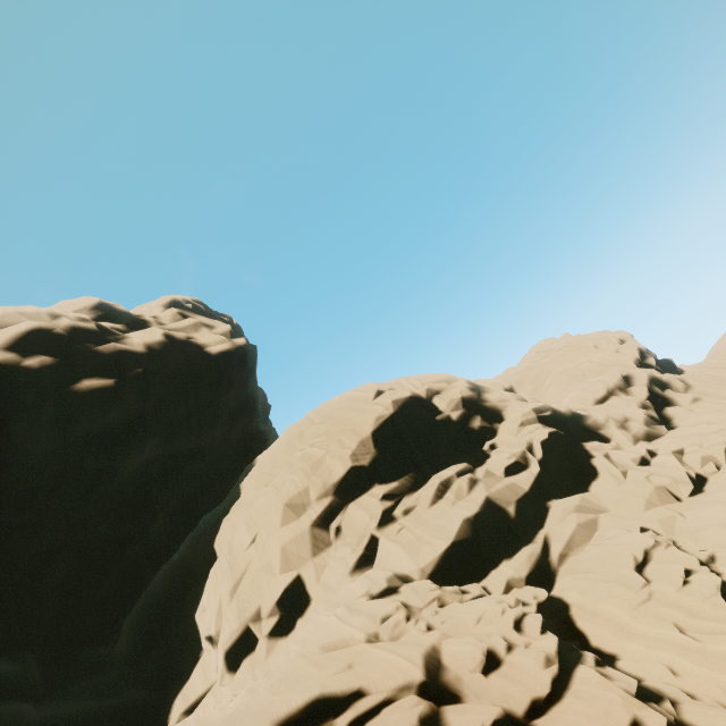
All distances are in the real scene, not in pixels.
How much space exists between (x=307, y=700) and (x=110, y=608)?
17220mm

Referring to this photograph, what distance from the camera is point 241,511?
17750mm

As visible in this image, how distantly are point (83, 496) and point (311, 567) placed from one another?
15.3 metres

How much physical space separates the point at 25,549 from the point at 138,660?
25.8ft

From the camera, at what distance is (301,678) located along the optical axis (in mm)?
7289

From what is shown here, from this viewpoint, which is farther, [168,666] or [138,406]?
[138,406]

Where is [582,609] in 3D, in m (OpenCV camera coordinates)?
(6.08, 6.83, 10.05)

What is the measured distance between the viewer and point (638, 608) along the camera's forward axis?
9.55 metres

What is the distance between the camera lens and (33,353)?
73.4 ft

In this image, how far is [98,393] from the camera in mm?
22031

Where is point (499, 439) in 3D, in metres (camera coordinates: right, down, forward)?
(6.99, 3.92, 18.56)

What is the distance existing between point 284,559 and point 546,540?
9626mm

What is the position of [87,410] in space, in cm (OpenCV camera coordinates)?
(-1626, 278, 2145)

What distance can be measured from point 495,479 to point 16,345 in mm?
28565

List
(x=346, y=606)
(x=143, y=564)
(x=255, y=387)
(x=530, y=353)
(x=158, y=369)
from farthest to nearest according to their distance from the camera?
(x=530, y=353), (x=255, y=387), (x=158, y=369), (x=143, y=564), (x=346, y=606)

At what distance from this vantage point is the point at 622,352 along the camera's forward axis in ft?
114

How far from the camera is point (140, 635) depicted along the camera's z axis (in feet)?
51.0

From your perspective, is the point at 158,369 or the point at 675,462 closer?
the point at 675,462

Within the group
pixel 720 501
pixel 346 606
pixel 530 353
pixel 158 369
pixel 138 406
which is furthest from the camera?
pixel 530 353

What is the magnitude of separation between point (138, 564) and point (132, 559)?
1.64 feet

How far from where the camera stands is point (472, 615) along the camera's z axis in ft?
29.5

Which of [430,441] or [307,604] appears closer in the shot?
[307,604]

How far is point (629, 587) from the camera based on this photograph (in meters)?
10.0
